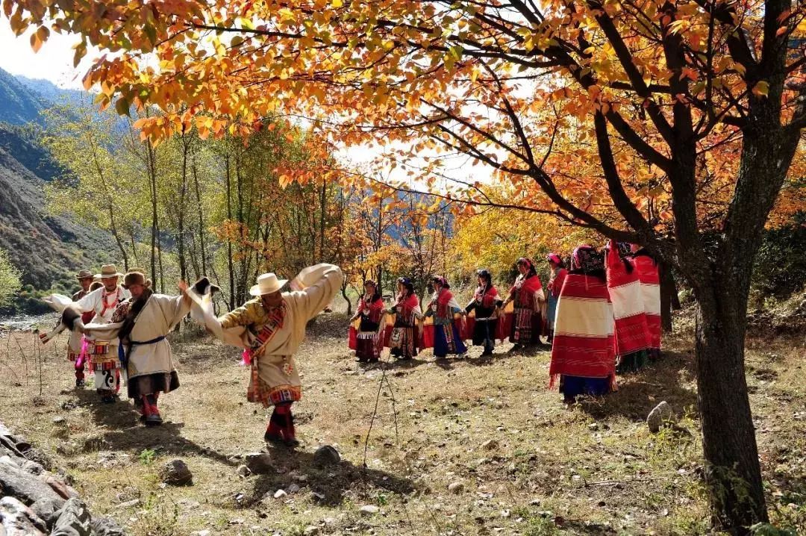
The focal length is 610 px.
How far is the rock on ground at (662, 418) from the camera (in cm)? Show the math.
Endpoints: (647, 425), (671, 407)
Physical span: about 29.8 cm
Span in the image = sqrt((671 - 647)^2 + (425 - 407)^2) = 30 px
Distance from the camera = focal length * physical span / span in the image = 610 * 29.8 / 30 = 605.9 cm
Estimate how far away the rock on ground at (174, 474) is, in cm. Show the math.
Endpoints: (159, 474), (192, 474)
Physical span: about 28.3 cm
Span in the image = 192 - 159 = 33 px
Distance from the camera = focal length * physical span / span in the image = 610 * 28.3 / 33 = 523.1 cm
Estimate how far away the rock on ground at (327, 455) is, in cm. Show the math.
Endpoints: (313, 455), (340, 455)
Physical span: about 25.6 cm
Span in the image = 340 - 313 = 27 px
Distance from the camera = focal length * physical span / span in the image = 610 * 25.6 / 27 = 578.4 cm
